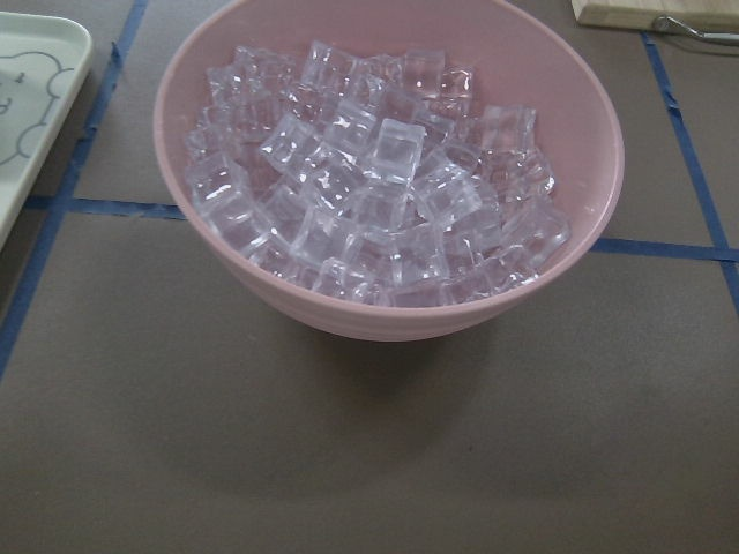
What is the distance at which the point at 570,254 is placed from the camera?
0.660 ft

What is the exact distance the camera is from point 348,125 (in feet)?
0.874

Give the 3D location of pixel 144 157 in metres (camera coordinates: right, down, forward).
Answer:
(-0.138, -0.075, 0.328)

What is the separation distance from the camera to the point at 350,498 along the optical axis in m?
0.243

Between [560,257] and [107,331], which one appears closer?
[560,257]

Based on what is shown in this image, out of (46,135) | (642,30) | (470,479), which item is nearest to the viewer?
(470,479)

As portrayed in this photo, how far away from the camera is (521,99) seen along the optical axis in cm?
29.2

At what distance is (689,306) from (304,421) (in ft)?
0.752

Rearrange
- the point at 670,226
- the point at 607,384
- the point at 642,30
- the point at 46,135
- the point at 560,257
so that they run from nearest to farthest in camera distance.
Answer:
the point at 560,257 < the point at 607,384 < the point at 46,135 < the point at 670,226 < the point at 642,30

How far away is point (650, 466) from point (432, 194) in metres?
0.171

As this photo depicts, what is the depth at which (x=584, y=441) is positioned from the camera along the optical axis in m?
0.266

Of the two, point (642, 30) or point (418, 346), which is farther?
point (642, 30)

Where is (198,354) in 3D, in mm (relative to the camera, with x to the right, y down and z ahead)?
(-86, 38, 270)

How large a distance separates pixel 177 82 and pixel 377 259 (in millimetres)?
116

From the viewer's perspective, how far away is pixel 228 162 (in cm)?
23.3

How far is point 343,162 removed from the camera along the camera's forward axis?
258 millimetres

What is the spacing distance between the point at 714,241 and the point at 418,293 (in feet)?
0.747

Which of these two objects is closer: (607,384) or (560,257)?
(560,257)

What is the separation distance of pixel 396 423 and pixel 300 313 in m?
0.089

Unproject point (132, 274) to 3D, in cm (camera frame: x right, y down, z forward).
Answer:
(-12.8, -0.3, 28.8)

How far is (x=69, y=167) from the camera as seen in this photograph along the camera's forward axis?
0.320 m

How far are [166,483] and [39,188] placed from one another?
18.9 cm

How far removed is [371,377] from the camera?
272 millimetres
